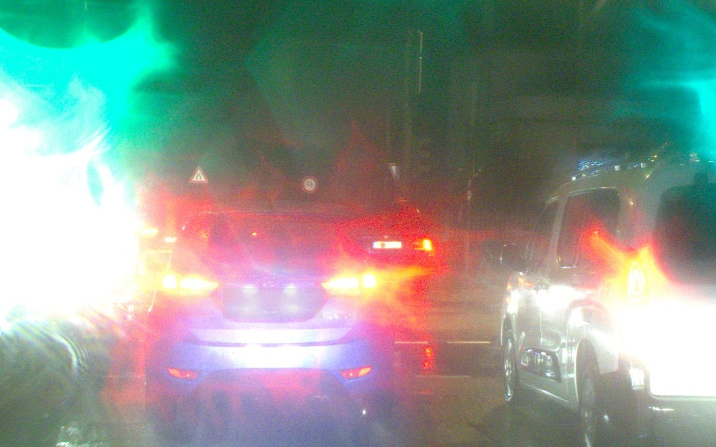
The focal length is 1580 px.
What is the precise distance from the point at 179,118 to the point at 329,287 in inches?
2333

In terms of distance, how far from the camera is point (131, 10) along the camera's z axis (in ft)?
108

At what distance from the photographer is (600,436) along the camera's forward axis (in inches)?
331

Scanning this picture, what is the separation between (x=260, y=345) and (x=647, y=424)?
2900mm

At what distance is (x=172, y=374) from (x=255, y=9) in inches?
1858

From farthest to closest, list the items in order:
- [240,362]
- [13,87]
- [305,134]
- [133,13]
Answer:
[305,134] > [133,13] > [13,87] > [240,362]

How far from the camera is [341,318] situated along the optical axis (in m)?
10.3

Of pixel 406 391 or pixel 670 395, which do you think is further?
pixel 406 391

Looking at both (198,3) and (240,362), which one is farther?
(198,3)

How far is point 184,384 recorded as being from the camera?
33.4 ft

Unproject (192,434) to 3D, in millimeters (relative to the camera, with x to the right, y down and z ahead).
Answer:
(-1062, 1348, 10195)

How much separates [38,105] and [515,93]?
47.3 m

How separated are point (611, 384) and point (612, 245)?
729mm

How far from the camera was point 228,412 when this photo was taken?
10137 mm

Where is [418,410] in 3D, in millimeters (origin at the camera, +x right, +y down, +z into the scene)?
(391, 1197, 10199)

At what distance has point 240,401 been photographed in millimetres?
10120

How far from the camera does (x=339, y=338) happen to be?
10224mm

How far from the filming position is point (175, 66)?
181 ft

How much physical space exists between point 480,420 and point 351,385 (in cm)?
183

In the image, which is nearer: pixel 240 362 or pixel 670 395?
pixel 670 395

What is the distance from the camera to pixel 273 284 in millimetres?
10247

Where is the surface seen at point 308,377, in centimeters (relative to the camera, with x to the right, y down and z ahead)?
(-32, 98, 1017)

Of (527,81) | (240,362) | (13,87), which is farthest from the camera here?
(527,81)
